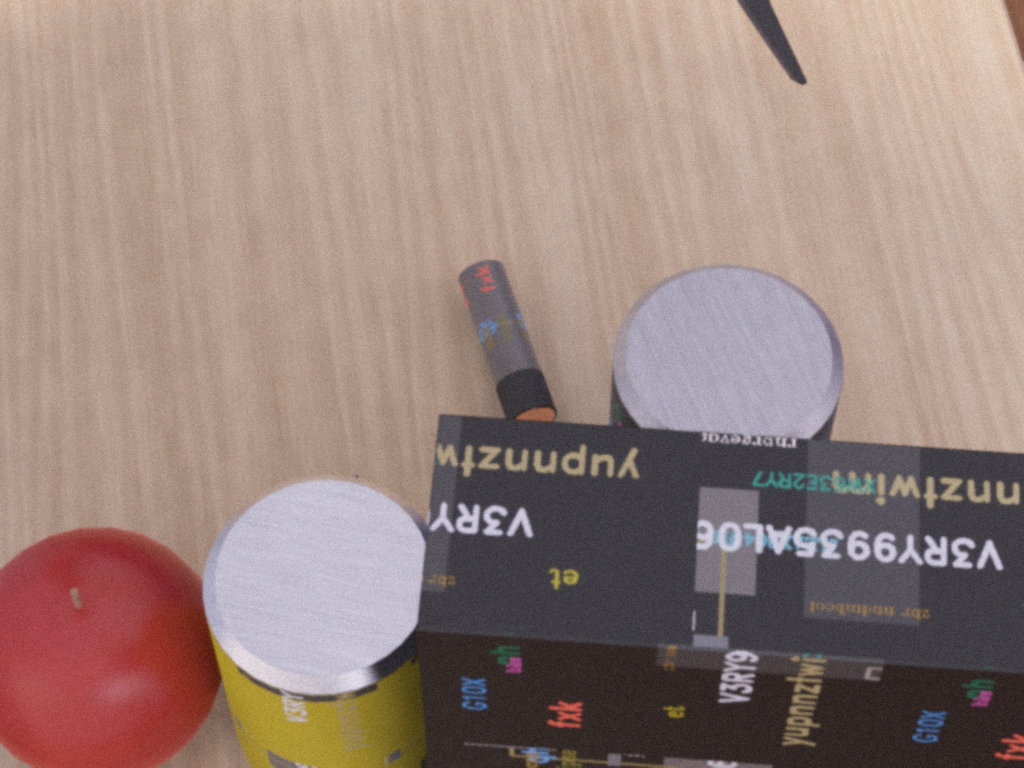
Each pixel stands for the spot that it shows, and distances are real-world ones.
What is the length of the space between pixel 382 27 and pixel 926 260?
0.769ft

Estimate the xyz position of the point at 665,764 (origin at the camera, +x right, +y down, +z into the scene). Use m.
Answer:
(0.044, 0.108, 0.738)

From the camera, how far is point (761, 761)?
0.730 metres

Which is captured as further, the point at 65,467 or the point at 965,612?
the point at 65,467

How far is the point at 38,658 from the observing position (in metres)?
0.816

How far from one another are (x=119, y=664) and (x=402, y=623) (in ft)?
0.322

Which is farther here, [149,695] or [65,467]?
[65,467]

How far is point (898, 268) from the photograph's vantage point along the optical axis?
38.30 inches

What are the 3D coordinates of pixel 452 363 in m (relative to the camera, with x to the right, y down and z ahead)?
(-0.022, -0.008, 0.953)

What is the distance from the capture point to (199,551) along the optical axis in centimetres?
91.6

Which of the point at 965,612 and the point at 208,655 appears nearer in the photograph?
the point at 965,612

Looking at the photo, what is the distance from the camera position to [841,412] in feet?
3.092

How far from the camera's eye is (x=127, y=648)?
32.20 inches

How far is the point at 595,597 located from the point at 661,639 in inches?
0.81

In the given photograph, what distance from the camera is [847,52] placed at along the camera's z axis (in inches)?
40.24

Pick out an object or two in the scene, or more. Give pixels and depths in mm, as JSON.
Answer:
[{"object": "can", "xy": [321, 625], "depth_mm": 782}]

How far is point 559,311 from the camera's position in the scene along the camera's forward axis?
96.4 cm
